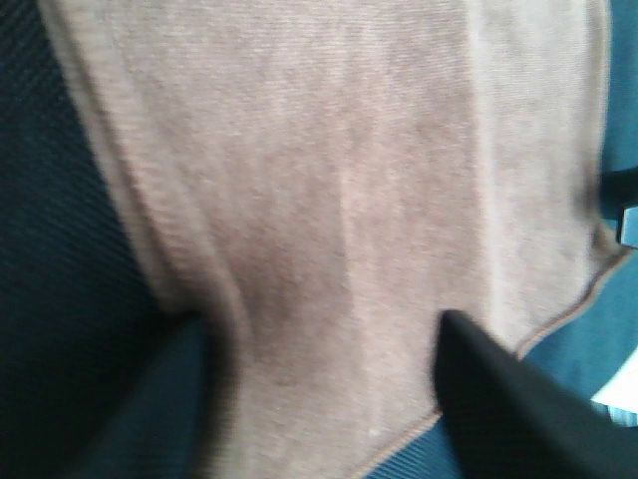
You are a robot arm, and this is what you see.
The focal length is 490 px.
**Question:** For the spot at pixel 208,372 and the towel at 329,200, whose distance to the camera is larger?
**Answer:** The towel at 329,200.

**Question:** What's the camera's distance to the spot at pixel 217,244, in cm?
**Answer:** Approximately 11.8 centimeters.

**Question:** Tell me the distance between the camera and the spot at pixel 399,43. Answer in cm.
**Answer:** The spot at pixel 399,43 sits about 15.8 centimeters away.

**Question:** how much further back is the spot at pixel 444,110 compared to the spot at pixel 353,213
Answer in cm.
**Answer:** 2.8 centimeters more distance.

**Question:** Which would the camera see as farther away: the spot at pixel 521,234 or the spot at pixel 408,289?
**Answer:** The spot at pixel 521,234, by depth.

